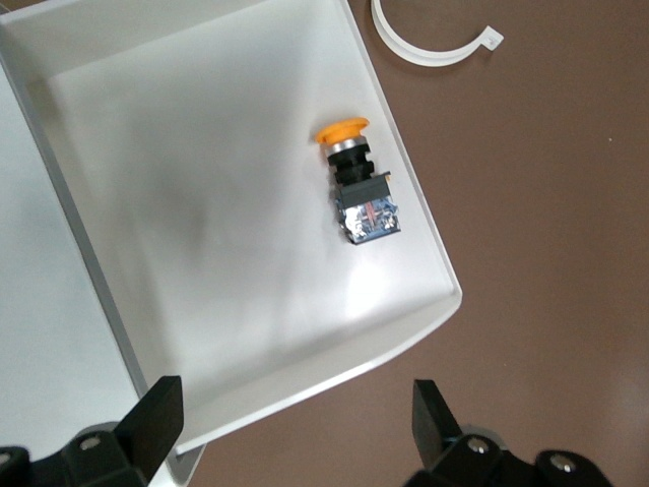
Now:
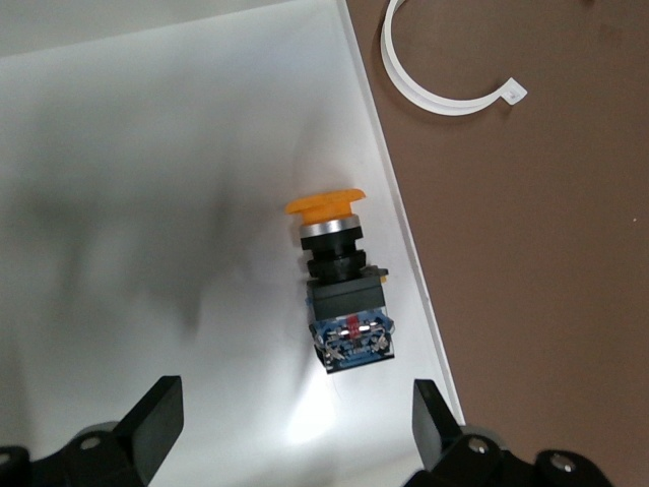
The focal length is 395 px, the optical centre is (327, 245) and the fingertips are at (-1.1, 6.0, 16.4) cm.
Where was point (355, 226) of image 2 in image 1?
[364, 143]
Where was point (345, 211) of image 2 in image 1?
[356, 134]
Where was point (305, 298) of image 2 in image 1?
[334, 202]
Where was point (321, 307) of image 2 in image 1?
[346, 200]
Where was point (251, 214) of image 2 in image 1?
[290, 147]
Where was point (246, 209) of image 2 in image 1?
[284, 145]
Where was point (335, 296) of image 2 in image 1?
[355, 191]
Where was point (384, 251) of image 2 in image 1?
[387, 164]
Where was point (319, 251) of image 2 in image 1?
[341, 163]
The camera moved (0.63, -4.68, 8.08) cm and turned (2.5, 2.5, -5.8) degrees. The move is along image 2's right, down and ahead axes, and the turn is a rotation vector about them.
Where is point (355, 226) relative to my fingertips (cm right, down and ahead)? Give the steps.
Same point in image 1: (364, 143)
Lens distortion: small
With the camera's turn undone = (364, 143) rotated by (-2.5, -2.5, 5.8) degrees = (356, 165)
Disparity in y = 165 - 226 = -61 px
Pixels from centre = 165 - 245 = -80 px
Depth = (focal length × move down - pixels from centre × move ahead) / disparity = (395 × (-4.68) - (-80) × 8.08) / (-61) = (-1848.6 - (-646.4)) / (-61) = -1202.2 / (-61) = 19.7 cm
Right of the camera = (x - centre x) × depth / focal length = (355 - 327) × 19.7 / 395 = 1.4 cm
Down from the camera = (y - centre y) × depth / focal length = (226 - 245) × 19.7 / 395 = -0.9 cm
Offset = (right, down, depth) - fingertips = (1.4, -0.9, 19.7) - (-1.1, 6.0, 16.4) = (2.5, -6.9, 3.3) cm
Between the fingers? no
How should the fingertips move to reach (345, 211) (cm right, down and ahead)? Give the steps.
Same point in image 1: (356, 134)
Lens distortion: small
With the camera's turn undone = (356, 134) rotated by (-2.5, -2.5, 5.8) degrees = (349, 155)
Disparity in y = 155 - 211 = -56 px
Pixels from centre = 155 - 245 = -90 px
Depth = (focal length × move down - pixels from centre × move ahead) / disparity = (395 × (-4.68) - (-90) × 8.08) / (-56) = (-1848.6 - (-727.2)) / (-56) = -1121.4 / (-56) = 20.0 cm
Right of the camera = (x - centre x) × depth / focal length = (345 - 327) × 20.0 / 395 = 0.9 cm
Down from the camera = (y - centre y) × depth / focal length = (211 - 245) × 20.0 / 395 = -1.7 cm
Offset = (right, down, depth) - fingertips = (0.9, -1.7, 20.0) - (-1.1, 6.0, 16.4) = (2.0, -7.7, 3.6) cm
Between the fingers? no
